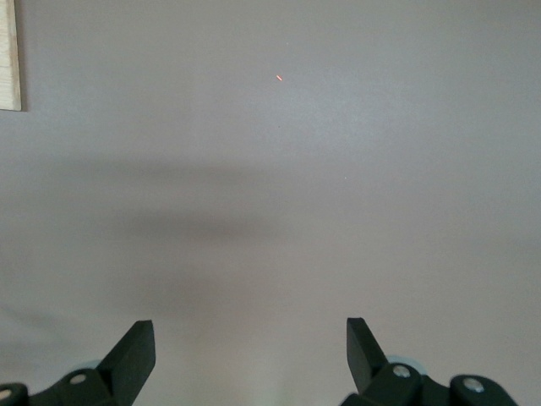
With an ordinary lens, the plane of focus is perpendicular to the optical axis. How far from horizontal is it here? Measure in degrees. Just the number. 11
